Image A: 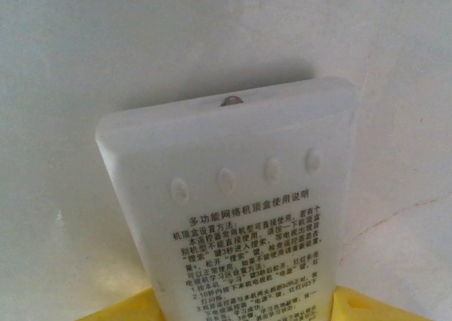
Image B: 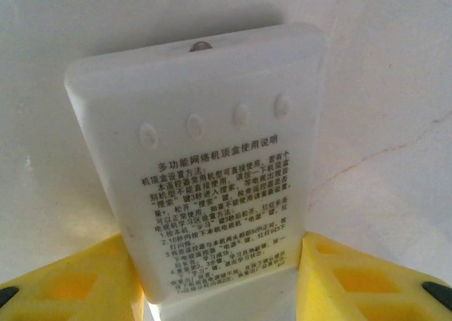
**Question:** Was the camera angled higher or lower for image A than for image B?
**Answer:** higher

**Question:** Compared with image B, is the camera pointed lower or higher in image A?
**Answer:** higher

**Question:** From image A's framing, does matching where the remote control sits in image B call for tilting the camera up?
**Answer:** no

